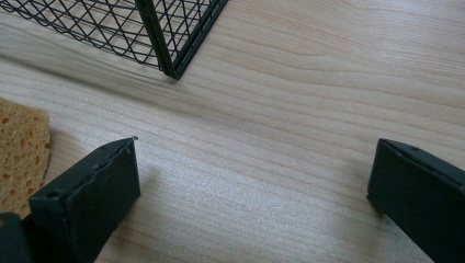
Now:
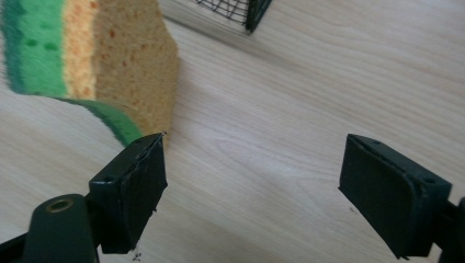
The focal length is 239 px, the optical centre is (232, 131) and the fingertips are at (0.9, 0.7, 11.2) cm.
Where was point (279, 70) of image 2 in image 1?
[222, 133]
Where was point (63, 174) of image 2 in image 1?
out of view
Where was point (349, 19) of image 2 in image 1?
[323, 45]
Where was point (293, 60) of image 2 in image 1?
[244, 114]
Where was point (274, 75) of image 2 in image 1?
[214, 141]
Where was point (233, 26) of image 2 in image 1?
[149, 74]
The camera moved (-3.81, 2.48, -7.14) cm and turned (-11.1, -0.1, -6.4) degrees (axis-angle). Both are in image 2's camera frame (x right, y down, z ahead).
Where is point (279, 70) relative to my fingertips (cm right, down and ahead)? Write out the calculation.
Same point in image 1: (222, 133)
Lens distortion: small
Corrected for the turn = (222, 133) rotated by (11.1, 0.1, 6.4) degrees = (225, 85)
Disparity in x = 225 - 279 = -54 px
Pixels from centre = 225 - 232 = -7 px
Depth = (focal length × move right - pixels from centre × move ahead) / disparity = (239 × (-3.81) - (-7) × (-7.14)) / (-54) = (-910.59 - 49.98) / (-54) = -960.57 / (-54) = 17.8 cm
Right of the camera = (x - centre x) × depth / focal length = (279 - 232) × 17.8 / 239 = 3.5 cm
Down from the camera = (y - centre y) × depth / focal length = (70 - 131) × 17.8 / 239 = -4.5 cm
Offset = (right, down, depth) - fingertips = (3.5, -4.5, 17.8) - (0.9, 0.7, 11.2) = (2.6, -5.2, 6.6) cm
Between the fingers? no
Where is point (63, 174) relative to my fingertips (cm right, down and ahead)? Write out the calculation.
Same point in image 1: out of view, so can't triangulate
Estimated depth ≈ 15.2 cm
Right of the camera ≈ -10.9 cm
Down from the camera ≈ 2.8 cm
Offset = (right, down, depth) - fingertips = (-10.9, 2.8, 15.2) - (0.9, 0.7, 11.2) = (-11.8, 2.1, 4.0) cm
Between the fingers? no
